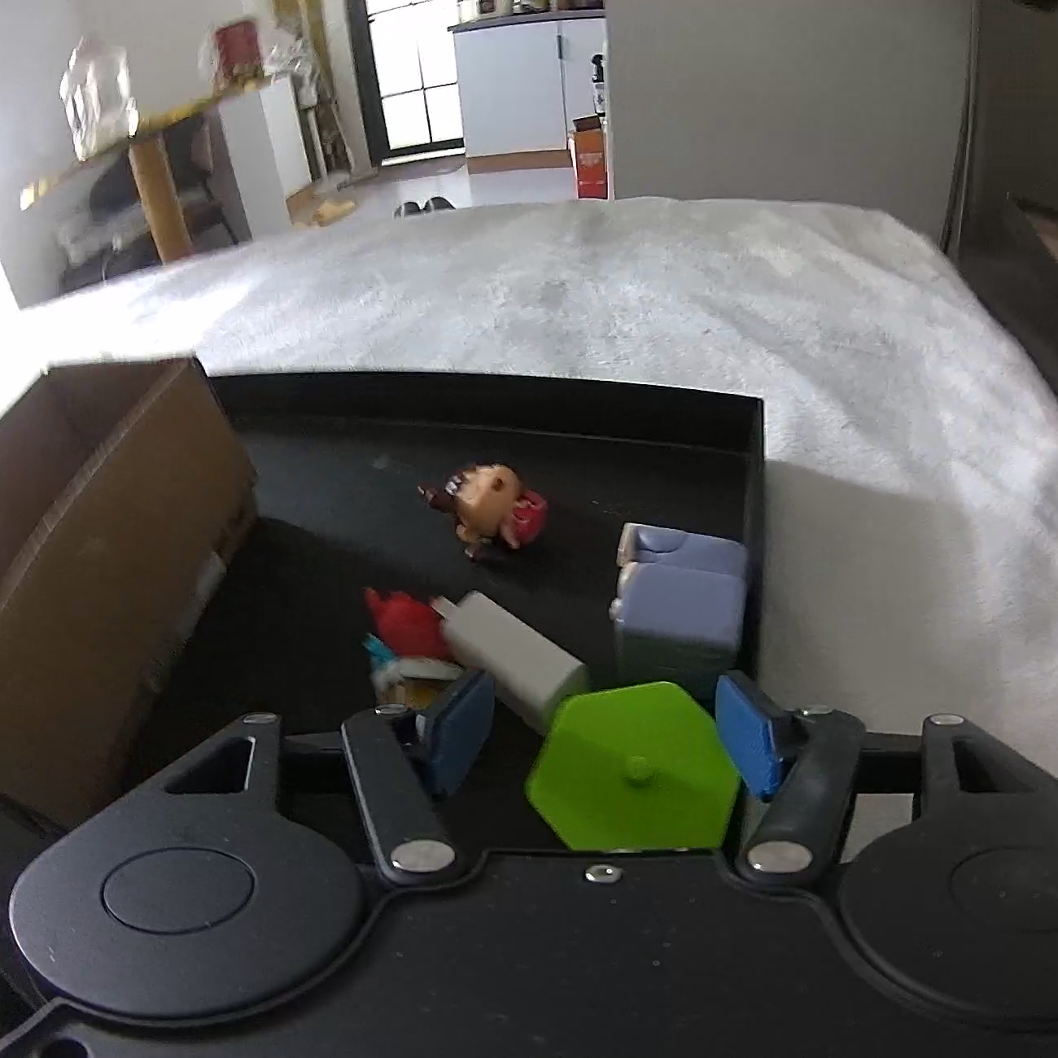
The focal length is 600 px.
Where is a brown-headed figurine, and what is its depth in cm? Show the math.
Position in the image: (489, 504)
Edge pixels: (461, 470), (521, 546)
Apparent span = √((521 - 461)² + (546 - 470)²) = 97 px
Physical span ≈ 4.2 cm
Distance from the camera = focal length · physical span / apparent span = 600 · 4.2 / 97 = 26.0 cm
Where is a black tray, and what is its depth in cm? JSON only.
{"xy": [340, 449], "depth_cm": 31.9}
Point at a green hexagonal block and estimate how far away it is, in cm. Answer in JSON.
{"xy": [634, 766], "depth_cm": 12.9}
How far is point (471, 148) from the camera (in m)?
2.47
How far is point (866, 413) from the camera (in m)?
0.33
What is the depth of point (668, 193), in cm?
145.2
